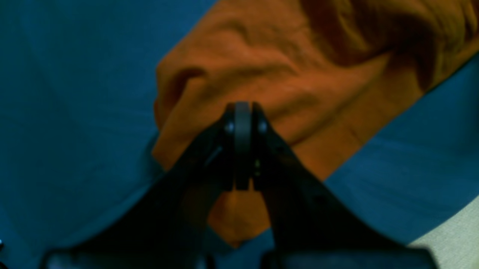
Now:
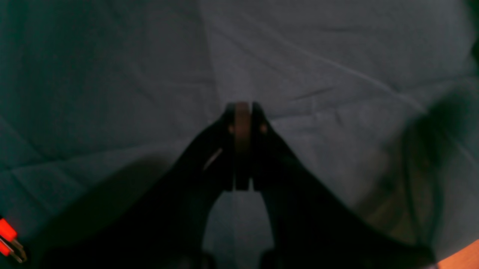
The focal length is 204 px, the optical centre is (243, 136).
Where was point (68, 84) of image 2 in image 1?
[28, 199]
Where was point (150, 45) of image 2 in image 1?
[60, 153]
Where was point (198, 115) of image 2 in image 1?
[108, 190]
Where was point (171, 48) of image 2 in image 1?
[72, 149]
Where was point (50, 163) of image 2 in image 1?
[39, 254]
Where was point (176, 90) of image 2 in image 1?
[87, 178]
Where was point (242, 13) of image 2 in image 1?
[104, 103]
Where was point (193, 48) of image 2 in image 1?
[85, 143]
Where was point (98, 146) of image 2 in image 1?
[60, 234]
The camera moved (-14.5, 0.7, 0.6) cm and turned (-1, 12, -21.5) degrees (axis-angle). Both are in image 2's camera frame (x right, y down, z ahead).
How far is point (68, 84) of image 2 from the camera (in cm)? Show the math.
Same point in image 1: (28, 199)
Lens distortion: too large to triangulate
Estimated depth ~ 15.7 cm
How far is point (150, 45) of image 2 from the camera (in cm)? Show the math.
Same point in image 1: (60, 153)
Lens distortion: small
With the camera's turn undone = (60, 153) rotated by (1, -12, 21.5) degrees = (-27, 58)
Disparity in x = -27 - 150 = -177 px
Pixels from centre = -27 - 243 = -270 px
Depth = (focal length * move right - pixels from centre * move ahead) / disparity = (204 * (-14.5) - (-270) * 0.6) / (-177) = (-2958 - (-162)) / (-177) = -2796 / (-177) = 15.8 cm
